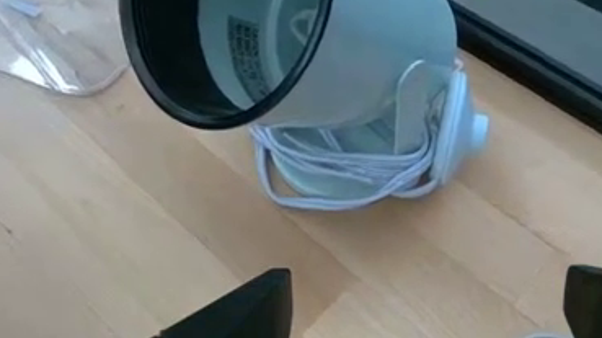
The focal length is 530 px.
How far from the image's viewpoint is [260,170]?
35.2 cm

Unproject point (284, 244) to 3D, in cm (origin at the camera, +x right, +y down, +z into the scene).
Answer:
(-0.9, 4.6, 32.7)

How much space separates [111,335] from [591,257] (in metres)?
0.283

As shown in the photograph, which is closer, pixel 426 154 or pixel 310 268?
pixel 426 154

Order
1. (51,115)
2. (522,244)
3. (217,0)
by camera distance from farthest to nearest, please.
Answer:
(51,115)
(522,244)
(217,0)

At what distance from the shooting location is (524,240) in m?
0.308

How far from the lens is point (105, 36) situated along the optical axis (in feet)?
1.465

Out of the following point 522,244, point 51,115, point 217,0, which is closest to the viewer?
point 217,0

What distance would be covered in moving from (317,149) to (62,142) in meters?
0.181

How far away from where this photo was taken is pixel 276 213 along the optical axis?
34.0 centimetres

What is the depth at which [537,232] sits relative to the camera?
310 mm

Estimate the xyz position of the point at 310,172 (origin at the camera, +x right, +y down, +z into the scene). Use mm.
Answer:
(7, 2, 321)

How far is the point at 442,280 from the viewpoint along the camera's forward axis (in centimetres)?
30.0

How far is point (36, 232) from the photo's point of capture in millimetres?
351

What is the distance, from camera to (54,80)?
0.424 metres

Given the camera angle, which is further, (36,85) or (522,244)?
(36,85)

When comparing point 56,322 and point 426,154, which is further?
point 56,322

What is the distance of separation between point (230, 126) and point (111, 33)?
0.925 feet

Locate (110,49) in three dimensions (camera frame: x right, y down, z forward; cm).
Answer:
(-14.2, -9.0, 43.8)

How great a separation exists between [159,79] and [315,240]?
0.450 ft

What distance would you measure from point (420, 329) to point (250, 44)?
184 mm

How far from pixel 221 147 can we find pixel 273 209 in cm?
6.3

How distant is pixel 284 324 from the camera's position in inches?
4.02
